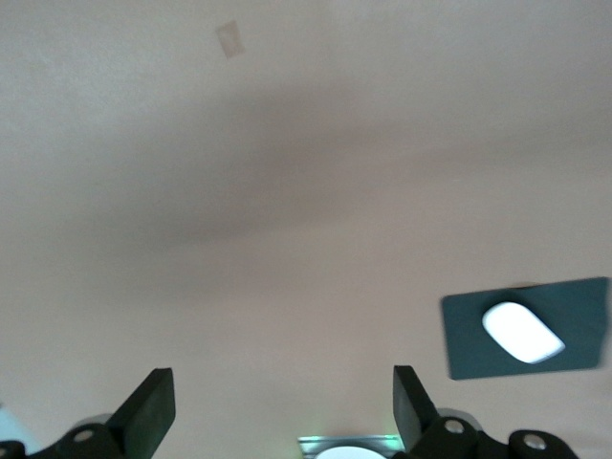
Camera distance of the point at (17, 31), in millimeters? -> 390 mm
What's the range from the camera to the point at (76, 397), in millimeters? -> 688 mm
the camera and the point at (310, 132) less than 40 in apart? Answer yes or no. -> Yes
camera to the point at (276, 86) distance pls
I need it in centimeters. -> 38.7 cm
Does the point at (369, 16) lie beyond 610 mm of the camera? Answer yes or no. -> No
